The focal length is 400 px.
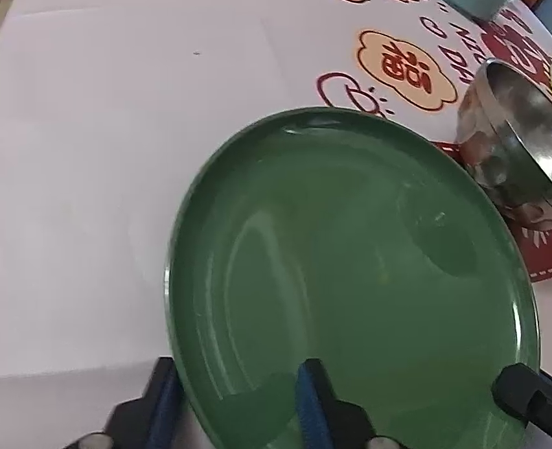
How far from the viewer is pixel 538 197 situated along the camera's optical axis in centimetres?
17.3

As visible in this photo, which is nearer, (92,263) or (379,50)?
(92,263)

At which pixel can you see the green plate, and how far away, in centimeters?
(352, 278), 15.1 centimeters

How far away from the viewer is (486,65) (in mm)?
195

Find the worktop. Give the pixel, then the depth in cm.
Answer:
(81, 141), 15.1 cm

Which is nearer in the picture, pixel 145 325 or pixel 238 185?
pixel 145 325

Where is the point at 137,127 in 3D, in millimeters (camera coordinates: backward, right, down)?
(-163, -59, -44)

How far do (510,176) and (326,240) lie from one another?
4.31 inches

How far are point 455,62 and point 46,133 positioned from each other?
0.318 metres

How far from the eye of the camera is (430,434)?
5.20 inches

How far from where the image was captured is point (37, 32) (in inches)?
6.86

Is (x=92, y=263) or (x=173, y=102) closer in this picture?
(x=92, y=263)

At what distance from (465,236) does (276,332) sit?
109mm

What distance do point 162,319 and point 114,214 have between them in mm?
45

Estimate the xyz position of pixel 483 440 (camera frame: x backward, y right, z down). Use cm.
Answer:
(-13.3, 9.0, 8.6)

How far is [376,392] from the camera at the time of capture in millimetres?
135

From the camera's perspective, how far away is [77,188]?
0.462 feet

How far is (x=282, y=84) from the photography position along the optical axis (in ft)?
0.677

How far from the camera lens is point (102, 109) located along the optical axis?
0.162 m
